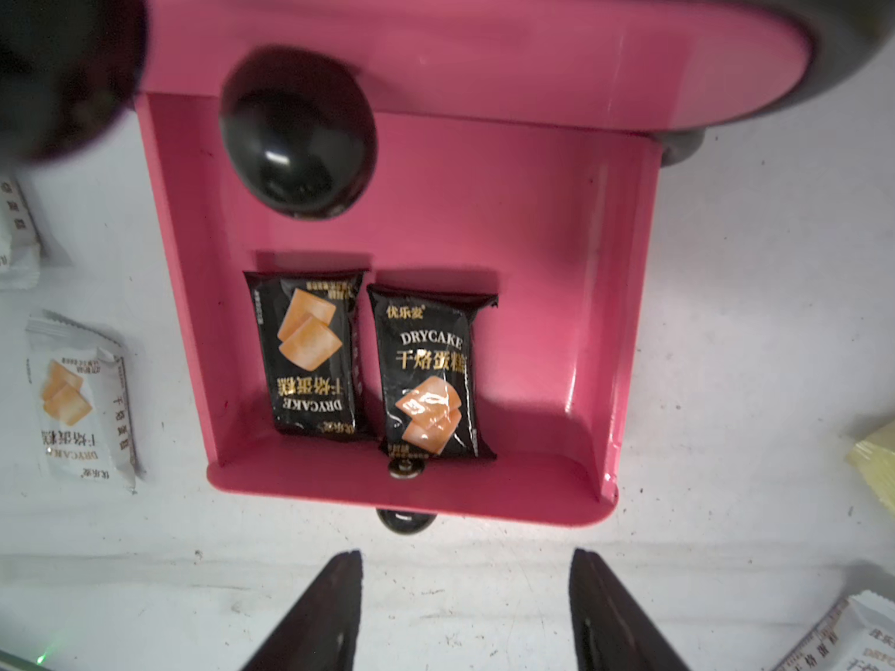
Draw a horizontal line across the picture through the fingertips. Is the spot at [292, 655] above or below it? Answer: below
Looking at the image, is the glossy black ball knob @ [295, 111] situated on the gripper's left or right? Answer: left
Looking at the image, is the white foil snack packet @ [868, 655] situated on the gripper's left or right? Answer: right
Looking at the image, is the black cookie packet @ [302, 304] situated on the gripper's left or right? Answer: left
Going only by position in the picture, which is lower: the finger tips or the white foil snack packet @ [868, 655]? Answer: the white foil snack packet @ [868, 655]
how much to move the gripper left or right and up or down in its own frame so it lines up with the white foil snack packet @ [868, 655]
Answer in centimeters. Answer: right 19.6 centimeters, down 12.4 centimeters
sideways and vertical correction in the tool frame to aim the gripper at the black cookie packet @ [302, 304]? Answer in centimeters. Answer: left 7.3 centimeters, up 2.9 centimeters
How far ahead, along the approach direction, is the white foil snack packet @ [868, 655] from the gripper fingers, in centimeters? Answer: 5.0 centimeters
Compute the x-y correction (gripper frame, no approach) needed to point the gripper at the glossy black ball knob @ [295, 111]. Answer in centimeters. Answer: left 3.6 centimeters, up 9.3 centimeters
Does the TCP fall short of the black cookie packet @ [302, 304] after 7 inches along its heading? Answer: no
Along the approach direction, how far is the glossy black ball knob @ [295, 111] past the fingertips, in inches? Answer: 1.1 inches
